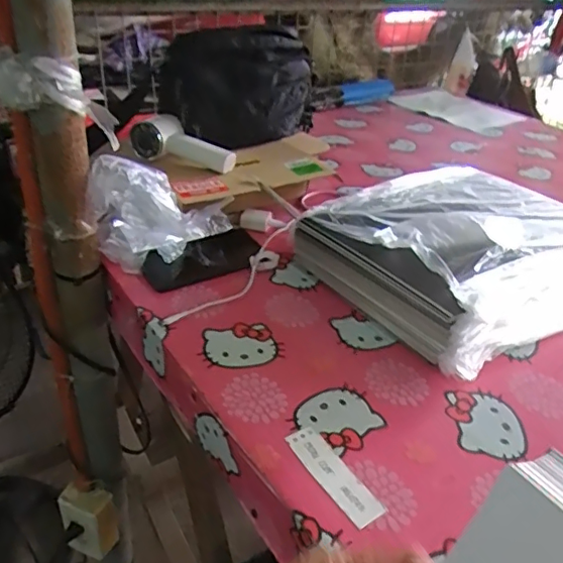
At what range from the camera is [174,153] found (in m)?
0.87

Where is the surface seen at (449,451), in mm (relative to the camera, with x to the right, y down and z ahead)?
(153, 155, 514)

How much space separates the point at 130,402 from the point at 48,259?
2.505 ft

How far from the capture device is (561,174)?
1.13 m

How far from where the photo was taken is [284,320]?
67.5cm

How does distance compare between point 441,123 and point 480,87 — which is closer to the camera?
point 441,123

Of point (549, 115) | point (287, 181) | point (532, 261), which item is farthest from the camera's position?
point (549, 115)

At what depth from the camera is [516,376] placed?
0.61 meters

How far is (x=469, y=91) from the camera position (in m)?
1.74

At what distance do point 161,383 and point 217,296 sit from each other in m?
0.13

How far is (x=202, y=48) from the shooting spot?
0.85 meters

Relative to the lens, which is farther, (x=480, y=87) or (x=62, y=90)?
(x=480, y=87)

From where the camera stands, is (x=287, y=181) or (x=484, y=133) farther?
(x=484, y=133)

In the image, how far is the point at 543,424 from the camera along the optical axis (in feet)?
1.81

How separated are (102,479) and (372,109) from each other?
1.07 metres

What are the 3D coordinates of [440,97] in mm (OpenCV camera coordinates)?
(435, -504, 1539)

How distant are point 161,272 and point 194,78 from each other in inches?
12.48

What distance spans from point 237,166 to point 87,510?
1.951 ft

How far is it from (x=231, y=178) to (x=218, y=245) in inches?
4.44

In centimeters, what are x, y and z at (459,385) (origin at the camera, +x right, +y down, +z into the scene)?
(18.6, 10.9, 58.7)

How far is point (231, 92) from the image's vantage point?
2.979 ft

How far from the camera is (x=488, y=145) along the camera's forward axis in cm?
126.5

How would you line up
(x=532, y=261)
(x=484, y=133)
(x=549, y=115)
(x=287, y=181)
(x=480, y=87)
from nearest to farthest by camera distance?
(x=532, y=261)
(x=287, y=181)
(x=484, y=133)
(x=480, y=87)
(x=549, y=115)
